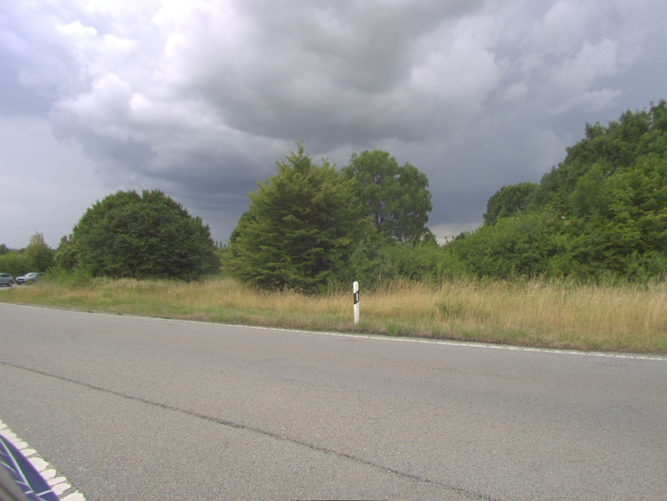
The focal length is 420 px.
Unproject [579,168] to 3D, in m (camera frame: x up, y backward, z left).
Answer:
(4.85, -24.88, -14.87)

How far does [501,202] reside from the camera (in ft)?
138

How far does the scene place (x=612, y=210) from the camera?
20730mm

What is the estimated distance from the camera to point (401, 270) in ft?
61.0

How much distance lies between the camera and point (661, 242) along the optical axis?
1812 centimetres

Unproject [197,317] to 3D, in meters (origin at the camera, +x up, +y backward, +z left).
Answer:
(-1.82, -11.73, 3.82)

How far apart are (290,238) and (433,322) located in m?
9.09

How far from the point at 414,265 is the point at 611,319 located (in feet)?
31.3

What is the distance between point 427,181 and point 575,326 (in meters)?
16.7

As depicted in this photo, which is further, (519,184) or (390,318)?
(519,184)

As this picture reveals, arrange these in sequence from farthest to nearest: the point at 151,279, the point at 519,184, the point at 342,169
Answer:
the point at 519,184
the point at 151,279
the point at 342,169

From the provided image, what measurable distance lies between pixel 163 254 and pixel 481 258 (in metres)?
22.2

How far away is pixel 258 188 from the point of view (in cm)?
2019

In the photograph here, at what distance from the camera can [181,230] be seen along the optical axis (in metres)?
32.8

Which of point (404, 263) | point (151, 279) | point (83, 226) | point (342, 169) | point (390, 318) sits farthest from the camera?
point (83, 226)

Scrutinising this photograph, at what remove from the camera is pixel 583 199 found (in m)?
20.7

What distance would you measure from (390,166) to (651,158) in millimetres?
13113

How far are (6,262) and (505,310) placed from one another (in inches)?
2894

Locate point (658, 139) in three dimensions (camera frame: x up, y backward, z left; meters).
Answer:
(5.42, -20.65, -16.39)

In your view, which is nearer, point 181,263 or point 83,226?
point 181,263

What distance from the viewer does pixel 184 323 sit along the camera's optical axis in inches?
431

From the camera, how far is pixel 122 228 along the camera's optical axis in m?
30.9
